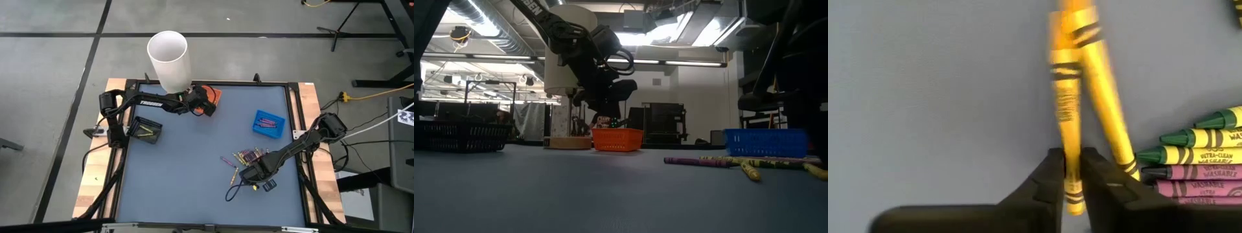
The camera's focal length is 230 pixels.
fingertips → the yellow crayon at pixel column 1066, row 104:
0.037m
